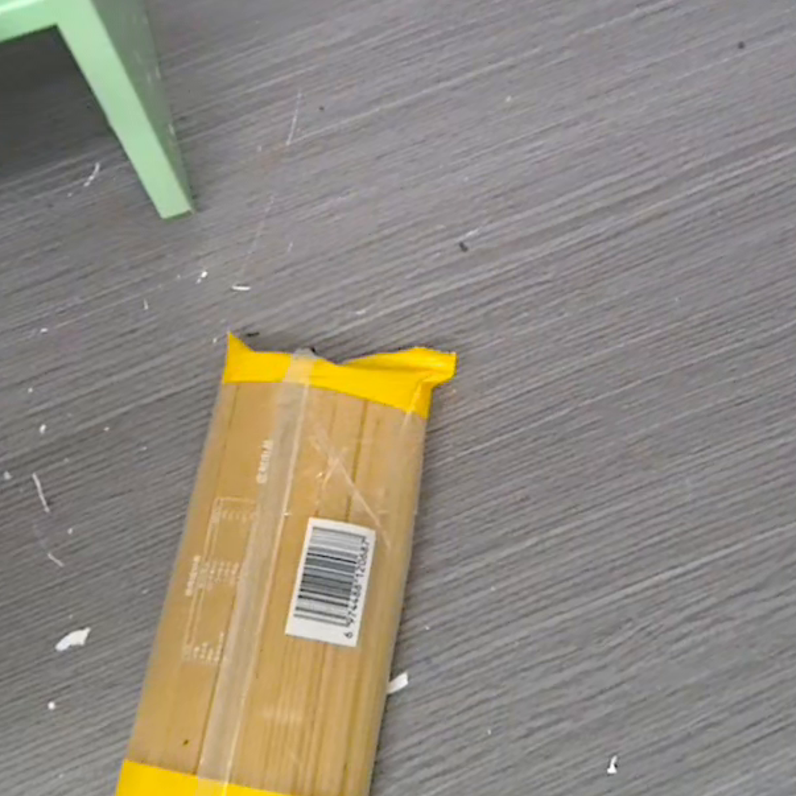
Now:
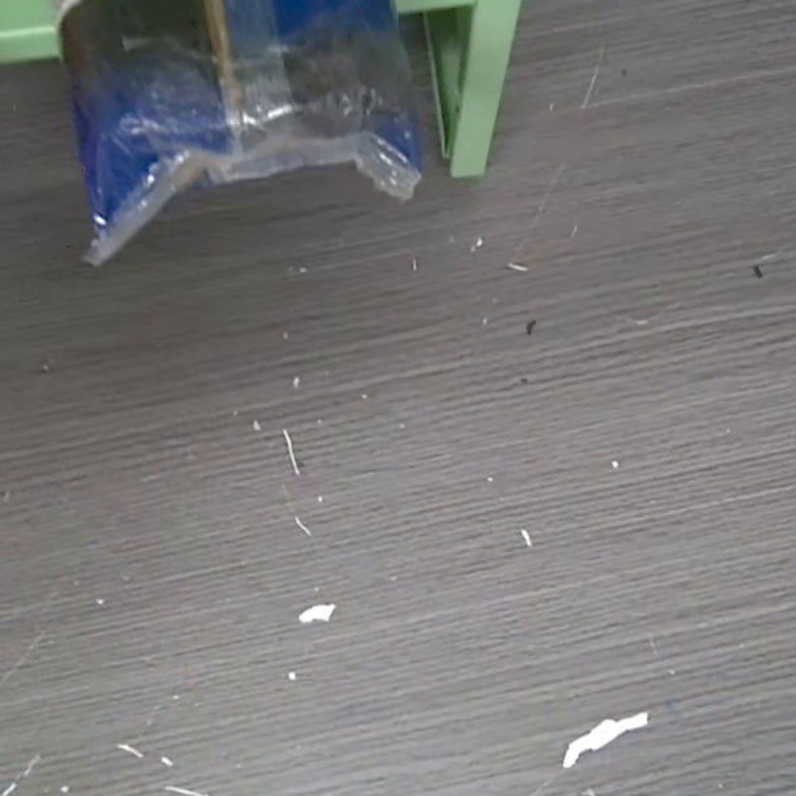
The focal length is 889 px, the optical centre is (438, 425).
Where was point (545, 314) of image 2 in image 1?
[270, 323]
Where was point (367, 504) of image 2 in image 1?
[114, 527]
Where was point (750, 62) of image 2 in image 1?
[434, 76]
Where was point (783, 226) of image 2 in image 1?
[482, 203]
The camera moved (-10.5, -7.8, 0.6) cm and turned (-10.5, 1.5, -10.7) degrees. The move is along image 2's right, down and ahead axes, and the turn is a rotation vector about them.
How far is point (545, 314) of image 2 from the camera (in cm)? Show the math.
Same point in image 1: (270, 323)
Lens distortion: small
With the camera's turn undone = (270, 323) rotated by (10.5, -1.5, 10.7) degrees = (277, 119)
Parallax in x = 277 - 545 = -268 px
Pixels from centre = 277 - 438 = -161 px
Depth = (focal length * move right - pixels from centre * move ahead) / parallax = (889 * (-10.5) - (-161) * 0.6) / (-268) = (-9334.5 - (-96.6)) / (-268) = -9237.9 / (-268) = 34.5 cm
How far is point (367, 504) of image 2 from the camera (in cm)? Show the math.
Same point in image 1: (114, 527)
Lens distortion: small
With the camera's turn undone = (114, 527) rotated by (10.5, -1.5, 10.7) degrees = (89, 300)
Parallax in x = 89 - 367 = -278 px
Pixels from centre = 89 - 438 = -349 px
Depth = (focal length * move right - pixels from centre * move ahead) / parallax = (889 * (-10.5) - (-349) * 0.6) / (-278) = (-9334.5 - (-209.4)) / (-278) = -9125.1 / (-278) = 32.8 cm
